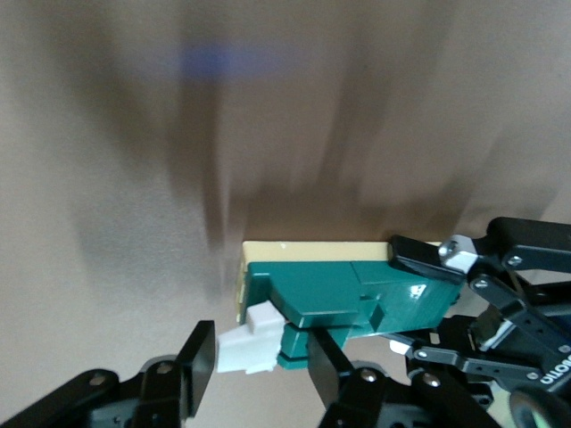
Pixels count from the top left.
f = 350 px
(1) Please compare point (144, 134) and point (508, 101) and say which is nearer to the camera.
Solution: point (144, 134)
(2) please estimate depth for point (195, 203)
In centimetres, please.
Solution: 15.3
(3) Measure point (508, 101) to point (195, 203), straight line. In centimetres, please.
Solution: 15.2
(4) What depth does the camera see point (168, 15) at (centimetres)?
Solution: 11.2
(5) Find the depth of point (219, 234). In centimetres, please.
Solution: 16.6
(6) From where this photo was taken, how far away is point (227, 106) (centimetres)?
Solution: 13.2
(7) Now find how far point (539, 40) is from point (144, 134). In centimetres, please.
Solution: 16.8
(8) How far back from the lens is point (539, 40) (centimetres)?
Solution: 14.5
